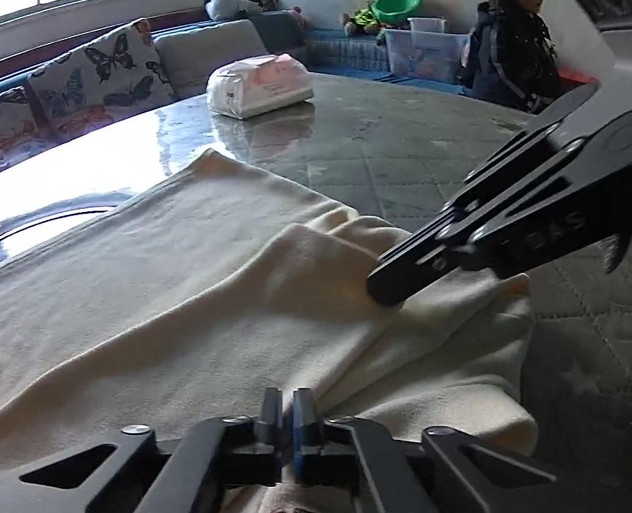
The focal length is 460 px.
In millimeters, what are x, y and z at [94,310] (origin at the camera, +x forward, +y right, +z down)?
(248, -131, 31)

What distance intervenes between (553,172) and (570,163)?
12 mm

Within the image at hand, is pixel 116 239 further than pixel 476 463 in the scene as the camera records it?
Yes

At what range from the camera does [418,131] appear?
1.583 feet

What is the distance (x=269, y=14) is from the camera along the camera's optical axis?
2402 millimetres

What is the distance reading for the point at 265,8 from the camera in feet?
8.434

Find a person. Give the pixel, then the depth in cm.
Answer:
(515,41), 144.9 cm

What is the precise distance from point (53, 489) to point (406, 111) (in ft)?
1.851

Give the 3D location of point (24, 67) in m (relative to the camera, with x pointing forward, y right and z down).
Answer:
(1.817, -1.439, -0.985)

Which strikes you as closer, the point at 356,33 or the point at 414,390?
the point at 414,390

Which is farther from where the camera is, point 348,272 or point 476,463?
point 348,272

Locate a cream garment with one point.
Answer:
(174, 299)

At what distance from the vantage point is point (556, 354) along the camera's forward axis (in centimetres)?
20.3

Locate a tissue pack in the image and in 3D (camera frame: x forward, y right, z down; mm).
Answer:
(260, 84), at (554, -68, -221)

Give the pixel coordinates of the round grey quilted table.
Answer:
(407, 152)

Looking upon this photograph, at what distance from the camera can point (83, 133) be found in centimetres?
165.4

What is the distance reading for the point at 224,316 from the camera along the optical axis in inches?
8.38

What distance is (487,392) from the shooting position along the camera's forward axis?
6.39 inches

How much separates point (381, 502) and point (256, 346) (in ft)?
0.454

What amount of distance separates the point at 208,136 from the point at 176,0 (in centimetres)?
276.0

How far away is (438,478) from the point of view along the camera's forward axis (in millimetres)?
80
